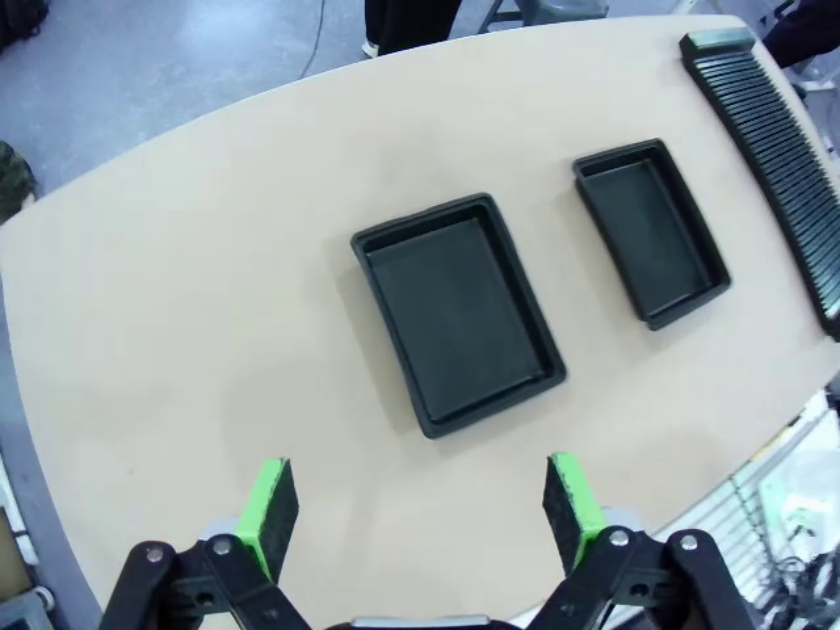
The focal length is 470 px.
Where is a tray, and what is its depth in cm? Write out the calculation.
Position in the image: (477, 351)
Edges: (422, 212), (498, 411)
Apparent size = sqrt((498 - 422)^2 + (411 - 212)^2) = 213 px
Real size: about 18.7 cm
Distance = focal length * real size / apparent size = 470 * 18.7 / 213 = 41.3 cm
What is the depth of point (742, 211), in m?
0.503
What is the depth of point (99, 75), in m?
1.304
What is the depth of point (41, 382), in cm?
37.0
